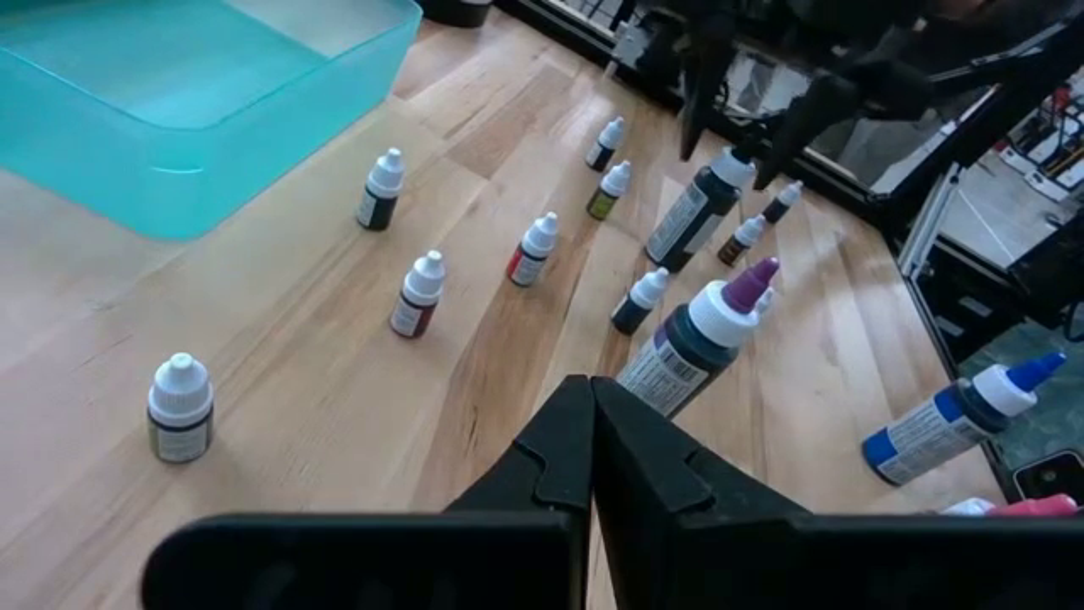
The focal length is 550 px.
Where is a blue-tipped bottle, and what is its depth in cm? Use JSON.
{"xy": [969, 412], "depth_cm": 31.2}
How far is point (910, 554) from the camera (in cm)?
3.6
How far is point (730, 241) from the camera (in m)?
0.461
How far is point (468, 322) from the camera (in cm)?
29.3
